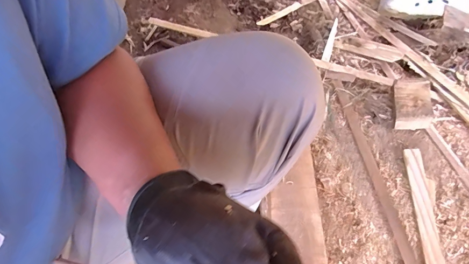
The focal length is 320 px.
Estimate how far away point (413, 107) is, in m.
0.777
